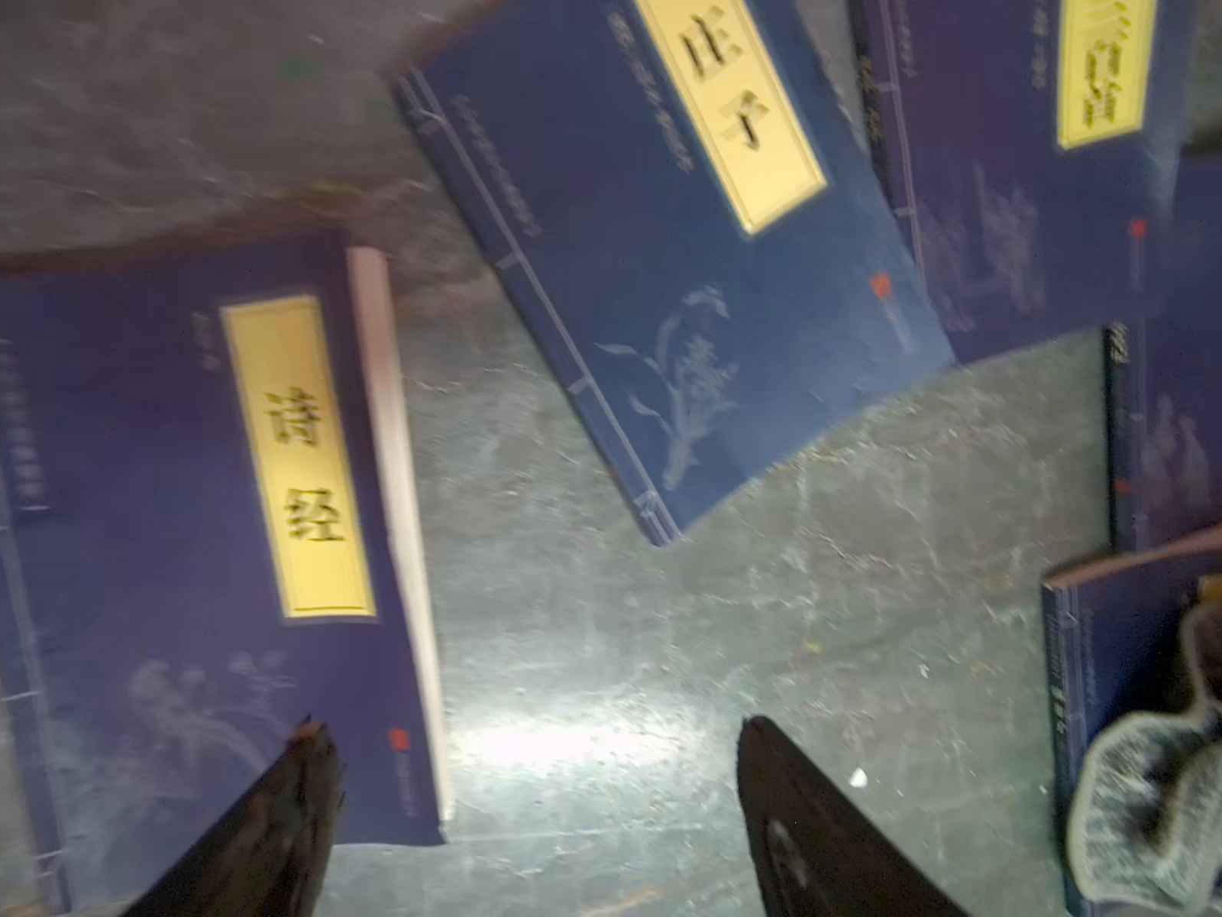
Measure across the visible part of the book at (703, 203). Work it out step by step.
Physical size ≈ 13.2 cm
Edges: (519, 310), (848, 120)
Apparent size = √((848 − 519)² + (310 − 120)²) = 380 px
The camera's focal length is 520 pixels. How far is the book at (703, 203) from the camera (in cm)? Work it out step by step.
Depth = focal length × physical size / apparent size = 520 × 13.2 / 380 = 18.1 cm
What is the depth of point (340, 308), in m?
0.142
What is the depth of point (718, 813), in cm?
23.4
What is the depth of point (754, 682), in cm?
23.4
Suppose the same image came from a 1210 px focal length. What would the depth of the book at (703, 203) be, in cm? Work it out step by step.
Depth = focal length × physical size / apparent size = 1210 × 13.2 / 380 = 42.0 cm
